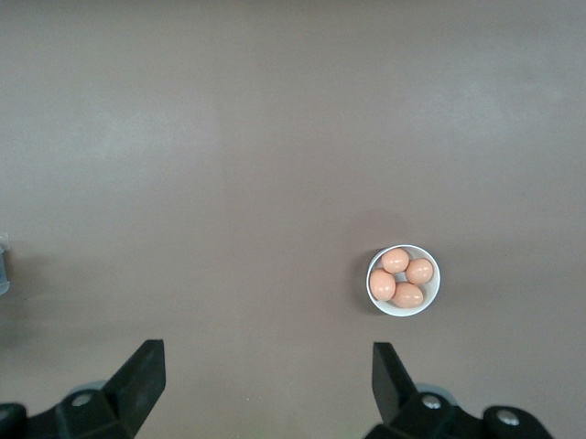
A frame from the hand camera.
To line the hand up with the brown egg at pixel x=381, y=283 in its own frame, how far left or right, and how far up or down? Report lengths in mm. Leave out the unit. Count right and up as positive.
152, -86
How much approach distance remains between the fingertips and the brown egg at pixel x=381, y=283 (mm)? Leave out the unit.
394
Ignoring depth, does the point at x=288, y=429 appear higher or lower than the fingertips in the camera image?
lower
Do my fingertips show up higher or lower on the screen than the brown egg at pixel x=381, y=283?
lower
